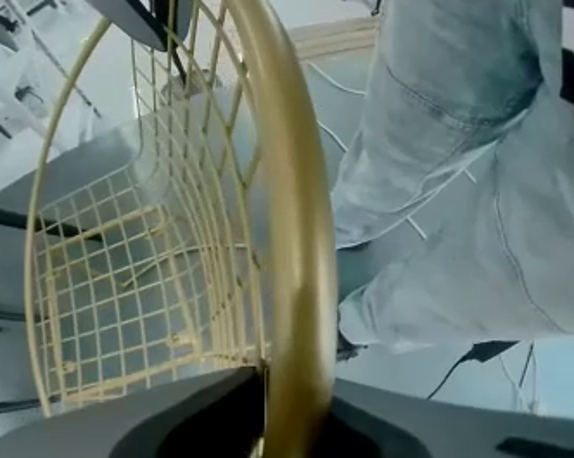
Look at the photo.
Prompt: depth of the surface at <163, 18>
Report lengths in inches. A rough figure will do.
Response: 7 in

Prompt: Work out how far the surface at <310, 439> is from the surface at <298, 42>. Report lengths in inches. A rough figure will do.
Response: 91 in

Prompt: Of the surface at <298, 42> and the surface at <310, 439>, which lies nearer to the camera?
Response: the surface at <310, 439>

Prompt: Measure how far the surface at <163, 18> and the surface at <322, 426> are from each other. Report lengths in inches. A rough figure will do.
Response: 12 in

